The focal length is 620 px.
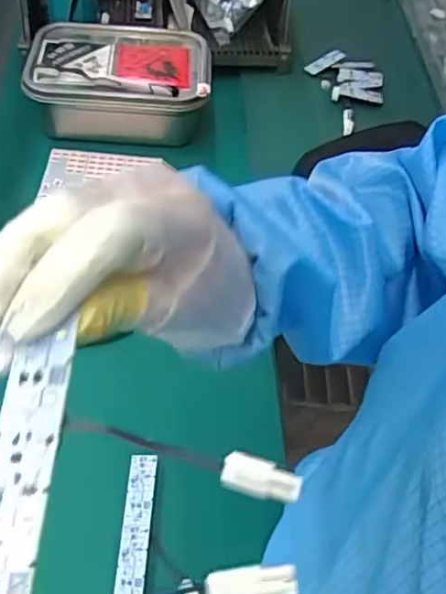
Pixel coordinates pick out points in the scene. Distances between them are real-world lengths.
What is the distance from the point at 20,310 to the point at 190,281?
0.071 metres

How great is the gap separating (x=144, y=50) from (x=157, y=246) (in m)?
0.704

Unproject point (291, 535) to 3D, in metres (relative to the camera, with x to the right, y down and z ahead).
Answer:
(0.046, 0.164, 0.430)

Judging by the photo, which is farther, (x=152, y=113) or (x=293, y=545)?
(x=152, y=113)

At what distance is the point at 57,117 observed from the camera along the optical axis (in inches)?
31.44

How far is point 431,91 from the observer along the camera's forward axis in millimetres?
961

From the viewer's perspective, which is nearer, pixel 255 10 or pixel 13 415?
pixel 13 415

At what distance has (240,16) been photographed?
0.943 metres

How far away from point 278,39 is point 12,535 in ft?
2.981

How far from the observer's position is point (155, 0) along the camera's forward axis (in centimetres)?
100.0

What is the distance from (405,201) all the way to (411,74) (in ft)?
2.142

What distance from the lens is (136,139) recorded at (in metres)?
0.858

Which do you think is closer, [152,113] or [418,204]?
[418,204]

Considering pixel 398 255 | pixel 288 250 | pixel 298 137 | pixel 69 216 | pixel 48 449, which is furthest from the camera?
pixel 298 137

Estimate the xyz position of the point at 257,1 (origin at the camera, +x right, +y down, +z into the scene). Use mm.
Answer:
(51, -449, 939)

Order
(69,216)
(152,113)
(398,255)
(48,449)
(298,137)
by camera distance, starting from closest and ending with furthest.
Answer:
(48,449) < (69,216) < (398,255) < (152,113) < (298,137)

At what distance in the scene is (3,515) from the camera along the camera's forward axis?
0.615 feet

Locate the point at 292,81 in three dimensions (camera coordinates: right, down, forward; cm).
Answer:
(10.6, -33.5, 96.5)

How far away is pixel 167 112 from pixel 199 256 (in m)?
0.607

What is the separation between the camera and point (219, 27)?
0.985 m

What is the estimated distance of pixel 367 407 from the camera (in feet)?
1.297

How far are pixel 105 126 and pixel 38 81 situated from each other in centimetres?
10.3

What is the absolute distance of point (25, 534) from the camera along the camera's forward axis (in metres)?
0.182
